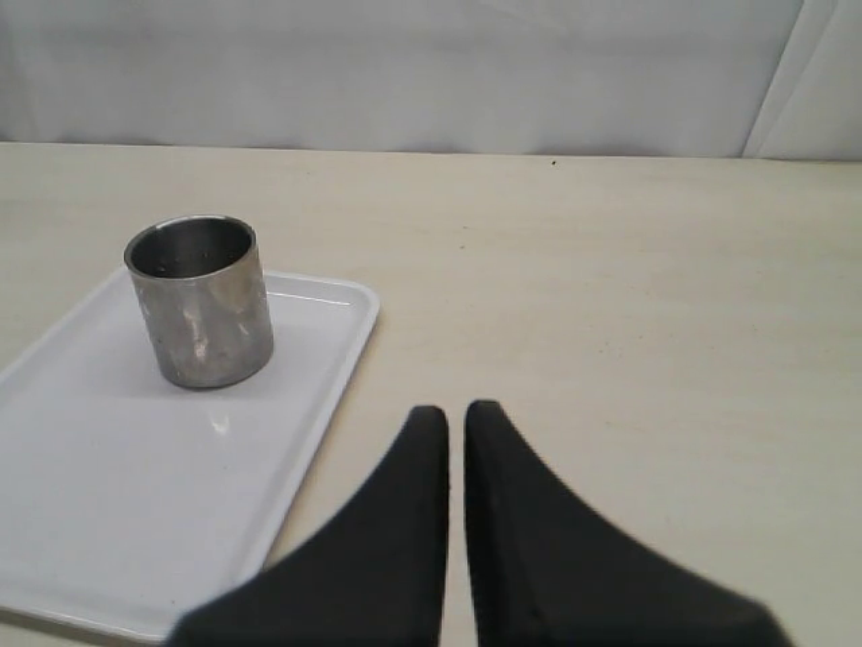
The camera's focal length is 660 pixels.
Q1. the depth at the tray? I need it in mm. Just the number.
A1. 331

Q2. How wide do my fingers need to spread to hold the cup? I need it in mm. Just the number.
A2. 69

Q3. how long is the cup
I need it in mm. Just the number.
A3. 107

